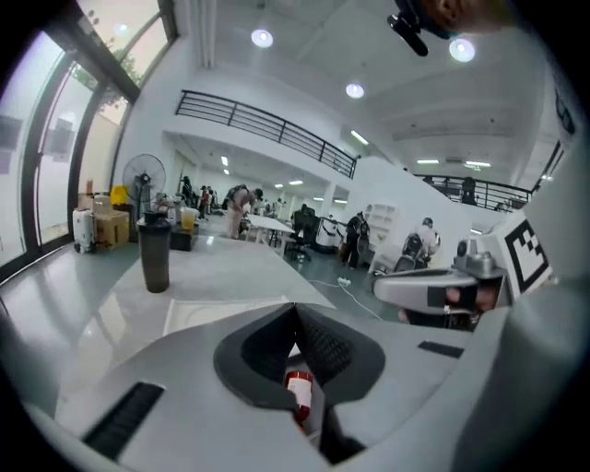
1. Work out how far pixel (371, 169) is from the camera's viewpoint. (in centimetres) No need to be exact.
433
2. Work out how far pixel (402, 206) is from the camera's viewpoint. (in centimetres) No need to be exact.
327
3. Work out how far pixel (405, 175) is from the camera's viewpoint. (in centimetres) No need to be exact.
323
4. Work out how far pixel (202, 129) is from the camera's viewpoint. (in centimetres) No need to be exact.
278
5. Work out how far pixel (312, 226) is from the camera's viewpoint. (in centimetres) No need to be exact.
306
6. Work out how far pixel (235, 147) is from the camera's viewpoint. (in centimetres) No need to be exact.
337
